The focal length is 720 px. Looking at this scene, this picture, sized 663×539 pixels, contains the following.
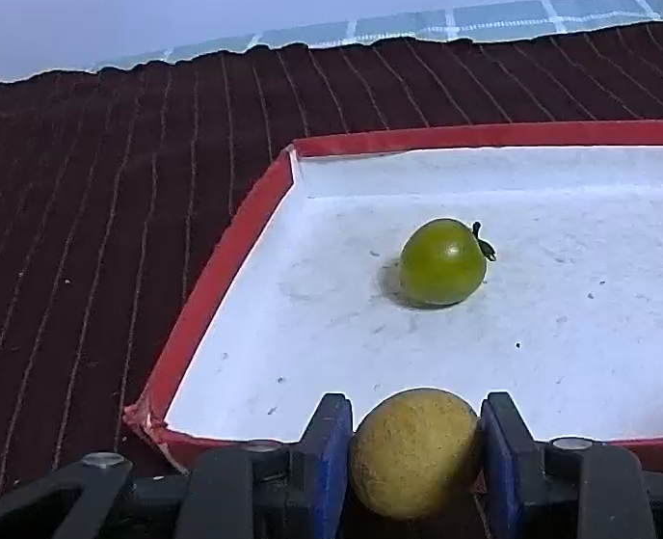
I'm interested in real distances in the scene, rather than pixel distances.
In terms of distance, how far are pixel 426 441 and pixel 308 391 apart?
13.7 cm

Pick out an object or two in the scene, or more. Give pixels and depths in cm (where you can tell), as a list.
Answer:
- dark stem (485, 247)
- dark maroon striped cloth (36, 223): 41.5 cm
- small round tan-yellow fruit (414, 452): 13.0 cm
- white floor (310, 312): 30.1 cm

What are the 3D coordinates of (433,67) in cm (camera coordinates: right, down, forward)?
(7.1, -14.5, 49.8)

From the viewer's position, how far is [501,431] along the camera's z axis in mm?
120

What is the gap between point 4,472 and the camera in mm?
254

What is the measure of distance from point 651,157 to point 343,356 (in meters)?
0.18

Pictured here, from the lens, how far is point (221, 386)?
0.27 m

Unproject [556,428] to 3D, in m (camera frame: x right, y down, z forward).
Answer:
(0.074, 0.054, 0.229)

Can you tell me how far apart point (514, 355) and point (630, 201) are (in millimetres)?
116

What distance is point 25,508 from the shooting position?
0.291ft

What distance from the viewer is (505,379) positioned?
25.2 cm

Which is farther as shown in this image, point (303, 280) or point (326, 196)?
point (326, 196)

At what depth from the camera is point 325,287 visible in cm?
31.2

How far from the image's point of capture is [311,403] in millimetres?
261

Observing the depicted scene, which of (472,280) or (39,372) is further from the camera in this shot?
(39,372)

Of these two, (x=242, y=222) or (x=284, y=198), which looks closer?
(x=242, y=222)

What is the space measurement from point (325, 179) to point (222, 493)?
0.28 m

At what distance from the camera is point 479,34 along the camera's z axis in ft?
1.85
